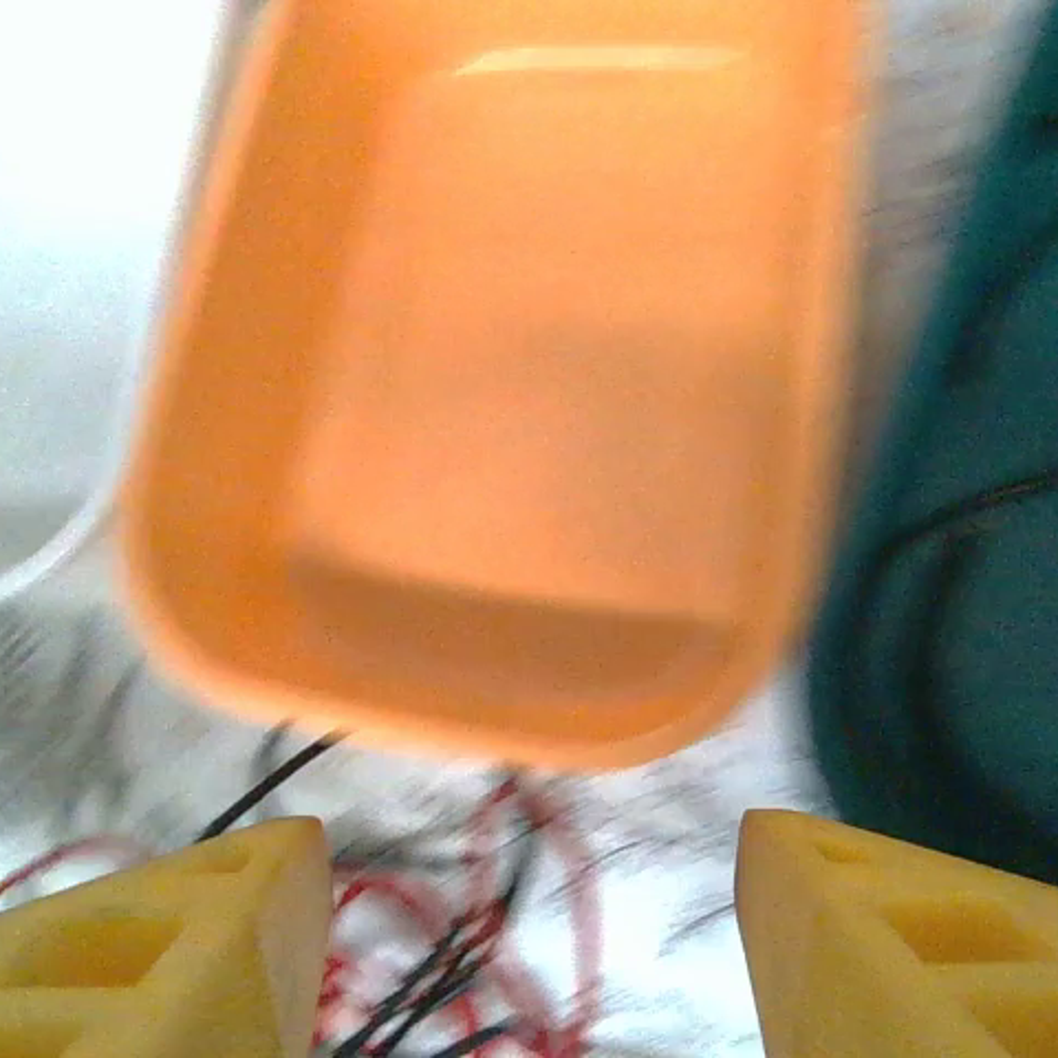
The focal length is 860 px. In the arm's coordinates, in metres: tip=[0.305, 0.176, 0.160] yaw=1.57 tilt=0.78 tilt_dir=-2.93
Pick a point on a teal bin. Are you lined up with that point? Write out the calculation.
Teal bin: pixel (1019, 638)
Where the gripper would land if lowered vertically: (643, 829)
Gap right in the picture ≈ 0.099 m
Gap up in the picture ≈ 0.045 m
Picture right, in the arm's axes = (cos(yaw), sin(yaw)) = (cos(1.57), sin(1.57)) = (0.001, 1.000)
Picture up, in the arm's axes = (-sin(yaw), cos(yaw)) = (-1.000, 0.001)
Move = gap right * picture right + gap up * picture up = 0.099 * (0.001, 1.000) + 0.045 * (-1.000, 0.001) = (-0.045, 0.099) m
Goal = tip + move = (0.305, 0.176) + (-0.045, 0.099) = (0.260, 0.275) m
Length of the move = sqrt((-0.045)^2 + 0.099^2) = 0.109 m
Lined up (within 0.02 m)? 0.109 >= 0.02, so no
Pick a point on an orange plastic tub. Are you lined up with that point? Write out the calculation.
Orange plastic tub: pixel (481, 486)
Where the gripper would land if lowered vertically: (643, 829)
Gap right in the picture ≈ -0.042 m
Gap up in the picture ≈ 0.098 m
Picture right, in the arm's axes = (cos(yaw), sin(yaw)) = (cos(1.57), sin(1.57)) = (0.001, 1.000)
Picture up, in the arm's axes = (-sin(yaw), cos(yaw)) = (-1.000, 0.001)
Move = gap right * picture right + gap up * picture up = -0.042 * (0.001, 1.000) + 0.098 * (-1.000, 0.001) = (-0.098, -0.042) m
Goal = tip + move = (0.305, 0.176) + (-0.098, -0.042) = (0.207, 0.134) m
Length of the move = sqrt((-0.098)^2 + (-0.042)^2) = 0.107 m
Lined up (within 0.02 m)? 0.107 >= 0.02, so no
